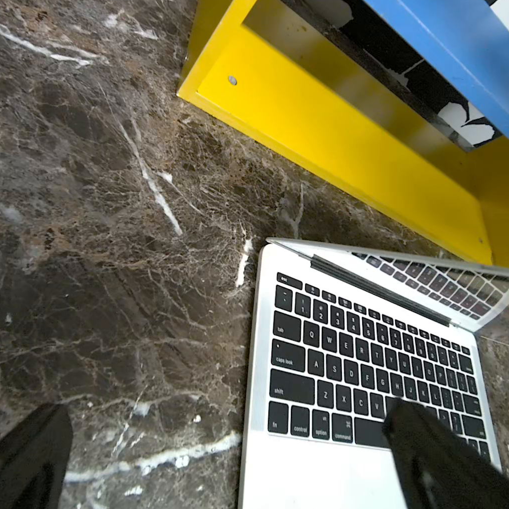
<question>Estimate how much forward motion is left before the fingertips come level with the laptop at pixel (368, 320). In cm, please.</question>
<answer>16.7</answer>
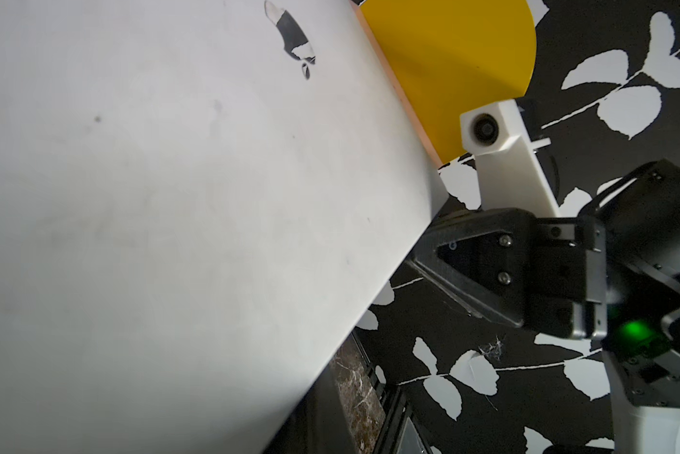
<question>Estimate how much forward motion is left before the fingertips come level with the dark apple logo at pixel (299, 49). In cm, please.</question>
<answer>9.2</answer>
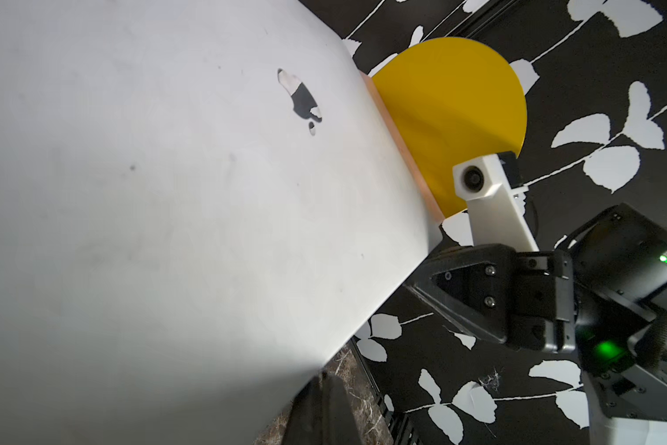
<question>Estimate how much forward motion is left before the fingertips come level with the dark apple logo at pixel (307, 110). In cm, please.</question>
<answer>9.6</answer>
